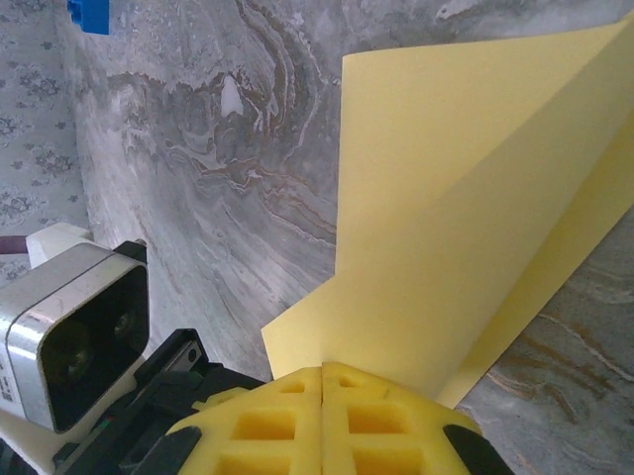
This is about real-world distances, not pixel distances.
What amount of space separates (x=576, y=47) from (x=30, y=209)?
2.389ft

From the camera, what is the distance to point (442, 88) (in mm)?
91

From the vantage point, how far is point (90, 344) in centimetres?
11.1

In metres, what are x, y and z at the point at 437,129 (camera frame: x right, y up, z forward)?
(0.029, 0.027, 0.094)

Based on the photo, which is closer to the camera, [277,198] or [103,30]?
[277,198]

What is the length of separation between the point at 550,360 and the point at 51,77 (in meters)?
0.73

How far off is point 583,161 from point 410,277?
0.04 m

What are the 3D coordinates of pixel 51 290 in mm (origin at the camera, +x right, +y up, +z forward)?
(-73, -14, 105)

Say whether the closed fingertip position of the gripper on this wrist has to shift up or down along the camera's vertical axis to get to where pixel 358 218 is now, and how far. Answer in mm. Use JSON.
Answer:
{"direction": "up", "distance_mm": 42}

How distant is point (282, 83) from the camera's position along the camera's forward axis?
0.462 feet

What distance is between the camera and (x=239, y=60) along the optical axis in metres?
0.16

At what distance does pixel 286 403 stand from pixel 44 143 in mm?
693

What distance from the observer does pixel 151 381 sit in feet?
0.52

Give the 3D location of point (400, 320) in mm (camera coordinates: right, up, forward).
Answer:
(21, -21, 98)

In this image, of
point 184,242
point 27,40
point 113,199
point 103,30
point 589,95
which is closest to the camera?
point 589,95

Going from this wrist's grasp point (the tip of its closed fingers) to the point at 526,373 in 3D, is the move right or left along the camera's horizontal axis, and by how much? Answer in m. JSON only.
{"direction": "right", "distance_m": 0.046}

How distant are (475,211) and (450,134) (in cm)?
1.9

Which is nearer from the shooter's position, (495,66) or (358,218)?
(495,66)

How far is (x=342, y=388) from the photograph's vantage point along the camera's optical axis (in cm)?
7.8

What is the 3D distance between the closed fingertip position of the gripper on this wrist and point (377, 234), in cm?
4.5

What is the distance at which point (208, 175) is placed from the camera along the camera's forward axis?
0.21 metres

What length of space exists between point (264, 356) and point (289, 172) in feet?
0.32

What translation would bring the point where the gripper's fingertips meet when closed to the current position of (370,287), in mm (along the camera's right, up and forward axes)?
(13, 22, 11)

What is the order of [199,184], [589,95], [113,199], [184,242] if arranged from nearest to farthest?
[589,95] < [199,184] < [184,242] < [113,199]

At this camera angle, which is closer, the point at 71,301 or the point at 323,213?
the point at 71,301

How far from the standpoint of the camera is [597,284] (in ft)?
0.24

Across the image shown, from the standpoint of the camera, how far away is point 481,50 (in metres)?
0.08
